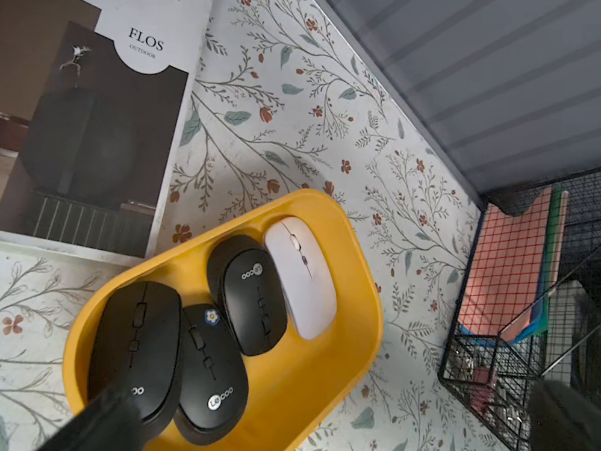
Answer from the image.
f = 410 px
In this image, the matte black computer mouse at 140,337 sits on the gripper's left.
The forward distance from the fingertips along the gripper's pointing direction to the matte black computer mouse at 140,337 is 14 cm.
